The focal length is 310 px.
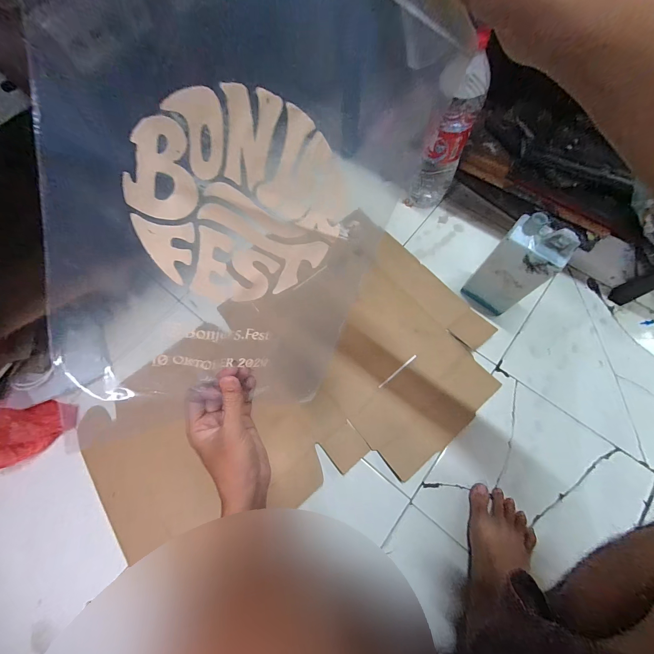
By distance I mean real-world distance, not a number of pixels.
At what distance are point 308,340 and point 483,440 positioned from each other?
1.222 ft

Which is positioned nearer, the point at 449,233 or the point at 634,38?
the point at 634,38

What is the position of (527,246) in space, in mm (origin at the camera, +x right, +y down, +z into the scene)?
(309, -124, 471)

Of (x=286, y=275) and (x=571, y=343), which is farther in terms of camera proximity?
(x=571, y=343)

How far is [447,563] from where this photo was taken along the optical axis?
1.590 feet

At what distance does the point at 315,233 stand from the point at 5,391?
25.76 inches

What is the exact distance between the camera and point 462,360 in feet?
1.992

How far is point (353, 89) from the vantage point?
691 millimetres

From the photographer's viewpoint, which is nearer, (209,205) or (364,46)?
(209,205)

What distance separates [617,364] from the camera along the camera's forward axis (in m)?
0.593

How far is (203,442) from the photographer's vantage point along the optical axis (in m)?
0.315

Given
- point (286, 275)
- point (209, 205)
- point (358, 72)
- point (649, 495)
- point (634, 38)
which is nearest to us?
point (634, 38)

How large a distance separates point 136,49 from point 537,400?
968 millimetres

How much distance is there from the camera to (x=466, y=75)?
47.8 centimetres

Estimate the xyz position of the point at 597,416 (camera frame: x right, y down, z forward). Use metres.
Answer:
(0.502, 0.167, 0.567)

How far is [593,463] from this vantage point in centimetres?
53.7

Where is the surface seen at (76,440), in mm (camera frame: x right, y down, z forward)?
(-469, 213, 572)

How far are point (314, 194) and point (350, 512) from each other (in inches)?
19.62

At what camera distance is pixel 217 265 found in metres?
0.256

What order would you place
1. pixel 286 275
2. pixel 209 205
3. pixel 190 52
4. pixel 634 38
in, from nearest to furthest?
1. pixel 634 38
2. pixel 209 205
3. pixel 286 275
4. pixel 190 52

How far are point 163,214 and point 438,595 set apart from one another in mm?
625

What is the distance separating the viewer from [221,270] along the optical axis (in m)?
0.259

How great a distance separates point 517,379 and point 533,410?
2.36 inches
